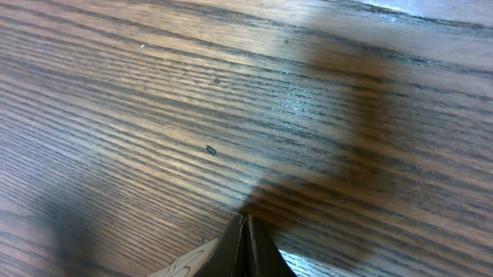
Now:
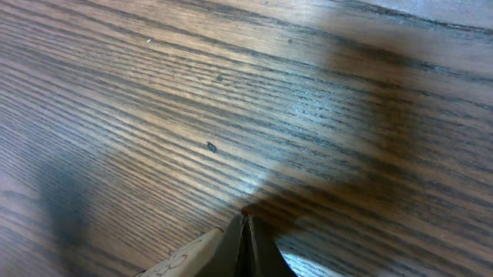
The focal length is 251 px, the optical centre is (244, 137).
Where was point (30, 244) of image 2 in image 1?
[18, 263]
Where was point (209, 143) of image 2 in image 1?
[208, 146]
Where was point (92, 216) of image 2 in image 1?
[87, 229]
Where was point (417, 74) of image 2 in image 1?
[410, 68]
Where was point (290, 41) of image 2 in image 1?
[286, 41]
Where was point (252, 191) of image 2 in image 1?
[253, 192]
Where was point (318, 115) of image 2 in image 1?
[317, 112]
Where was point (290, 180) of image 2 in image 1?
[292, 179]
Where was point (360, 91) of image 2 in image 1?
[357, 88]
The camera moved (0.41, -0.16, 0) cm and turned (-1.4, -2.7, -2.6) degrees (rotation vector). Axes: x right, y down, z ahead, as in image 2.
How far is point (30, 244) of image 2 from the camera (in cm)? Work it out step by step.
Same point in image 1: (18, 263)
Lens distortion: small
Corrected for the turn = (18, 263) rotated by (1.4, 2.7, 2.6) degrees = (36, 241)
Disparity in x = 36 − 30 = 6 px, too small to triangulate
Depth ≈ 18.2 cm
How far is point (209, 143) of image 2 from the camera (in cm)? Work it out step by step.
Same point in image 1: (208, 146)
Lens distortion: small
Corrected for the turn = (208, 146) rotated by (1.4, 2.7, 2.6) degrees = (220, 138)
Disparity in x = 220 − 209 = 11 px
Pixels from centre = 220 − 244 = -24 px
Depth = (focal length × move right − pixels from centre × move ahead) / disparity = (251 × 0.41 − (-24) × 0) / 11 = (102.91 − 0) / 11 = 102.91 / 11 = 9.4 cm
